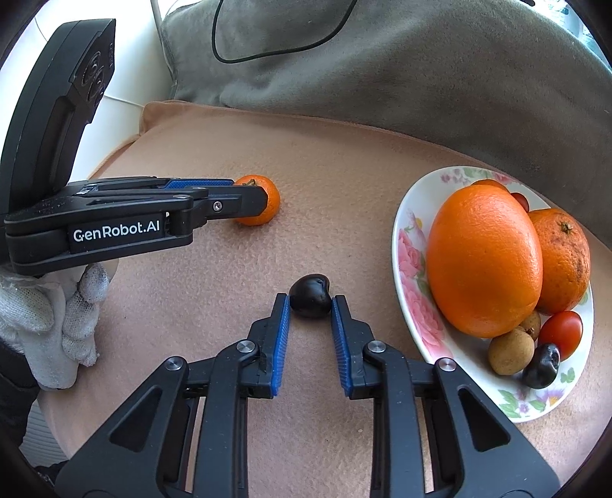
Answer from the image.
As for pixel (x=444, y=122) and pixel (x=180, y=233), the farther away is pixel (x=444, y=122).
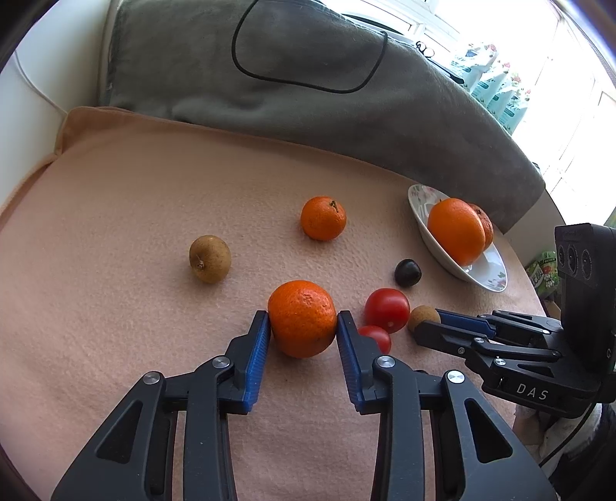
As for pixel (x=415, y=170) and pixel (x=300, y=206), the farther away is pixel (x=415, y=170).
